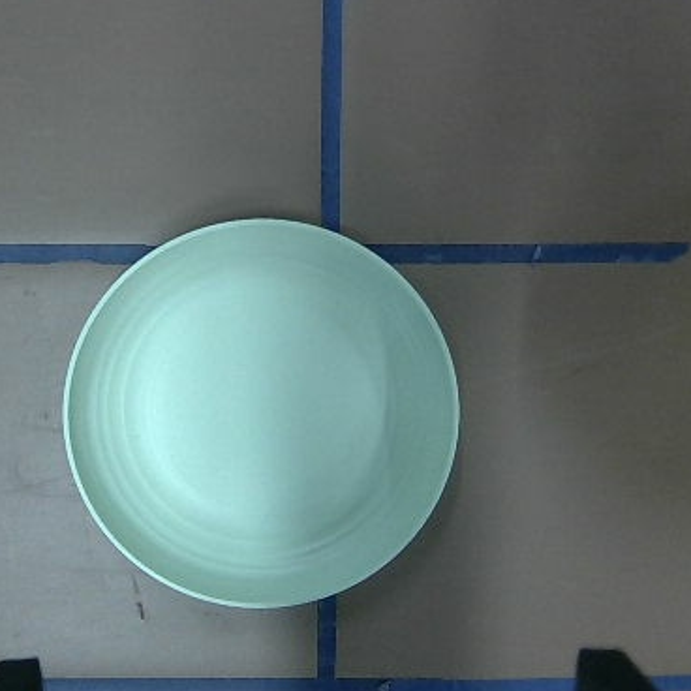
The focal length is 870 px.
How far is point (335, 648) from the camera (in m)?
0.485
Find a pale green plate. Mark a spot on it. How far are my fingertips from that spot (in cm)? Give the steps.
Where the fingertips would meet: at (303, 679), depth: about 16.0 cm
Pale green plate: at (261, 410), depth: about 46.0 cm
Forward = object depth - fingertip depth = 46.0 - 16.0 = 30.0 cm
Right of the fingertips: about 0.1 cm
Down from the fingertips: about -3.5 cm
Distance = sqrt(forward^2 + right^2 + down^2) = sqrt(30.0^2 + 0.1^2 + (-3.5)^2) = 30.2 cm
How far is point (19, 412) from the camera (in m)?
0.467
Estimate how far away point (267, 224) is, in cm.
42.5
